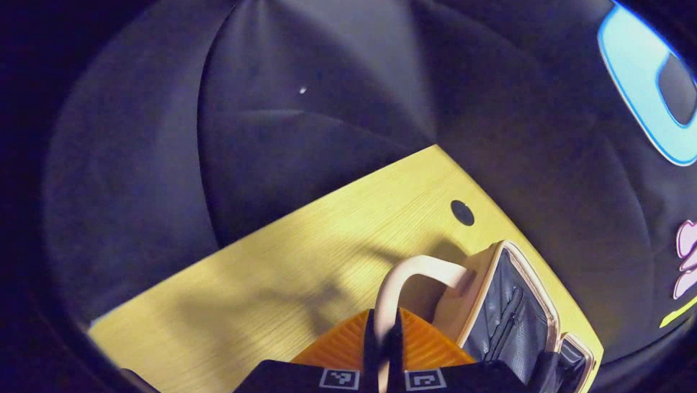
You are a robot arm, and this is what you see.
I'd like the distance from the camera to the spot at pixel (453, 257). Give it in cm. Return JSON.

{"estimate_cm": 30.0}

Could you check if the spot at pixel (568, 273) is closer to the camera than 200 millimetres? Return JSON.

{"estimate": false}

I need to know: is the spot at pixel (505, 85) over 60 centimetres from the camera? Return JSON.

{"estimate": false}

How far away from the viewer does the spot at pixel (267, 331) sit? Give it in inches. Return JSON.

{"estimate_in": 6.7}

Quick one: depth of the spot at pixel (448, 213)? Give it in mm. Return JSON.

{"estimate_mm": 356}

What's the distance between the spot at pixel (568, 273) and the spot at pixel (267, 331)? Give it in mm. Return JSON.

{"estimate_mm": 628}

